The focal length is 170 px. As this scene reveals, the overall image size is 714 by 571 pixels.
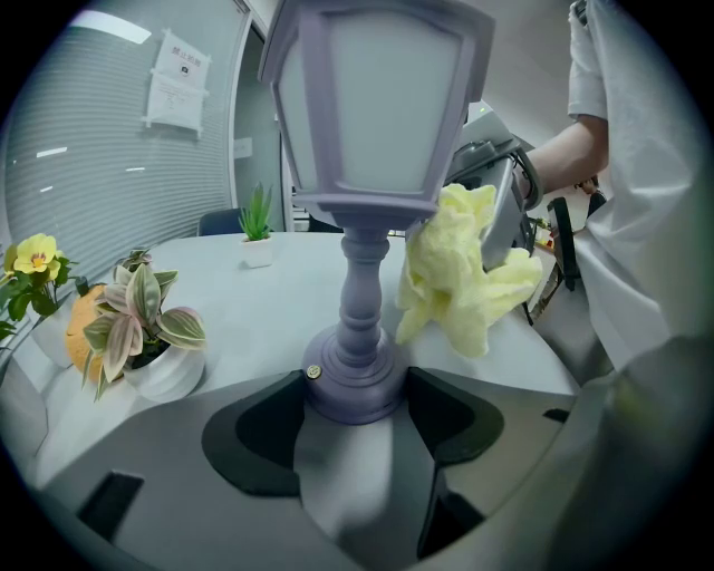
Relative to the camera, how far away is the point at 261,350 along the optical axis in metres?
0.123

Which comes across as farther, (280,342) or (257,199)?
(257,199)

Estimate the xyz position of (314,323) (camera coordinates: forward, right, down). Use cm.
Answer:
(15.7, -4.1, 3.6)

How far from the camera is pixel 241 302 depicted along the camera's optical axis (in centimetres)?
17.5

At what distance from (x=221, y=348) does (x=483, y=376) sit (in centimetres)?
22.3

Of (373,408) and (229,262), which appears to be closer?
(373,408)

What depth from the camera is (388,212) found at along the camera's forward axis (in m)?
0.039

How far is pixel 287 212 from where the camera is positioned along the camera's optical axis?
180.6cm

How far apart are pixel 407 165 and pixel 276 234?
508 mm

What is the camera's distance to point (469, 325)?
0.064m

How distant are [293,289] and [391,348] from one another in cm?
14.9

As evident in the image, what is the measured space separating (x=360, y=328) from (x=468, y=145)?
17.2 centimetres

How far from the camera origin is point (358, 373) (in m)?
0.086

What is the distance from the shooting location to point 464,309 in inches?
2.48

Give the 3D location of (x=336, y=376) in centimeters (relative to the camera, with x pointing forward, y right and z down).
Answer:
(8.6, -1.1, 5.0)

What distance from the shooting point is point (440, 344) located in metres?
0.142

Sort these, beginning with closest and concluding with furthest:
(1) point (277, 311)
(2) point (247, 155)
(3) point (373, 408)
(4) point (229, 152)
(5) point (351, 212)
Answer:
1. (5) point (351, 212)
2. (3) point (373, 408)
3. (1) point (277, 311)
4. (4) point (229, 152)
5. (2) point (247, 155)

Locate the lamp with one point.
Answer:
(367,122)
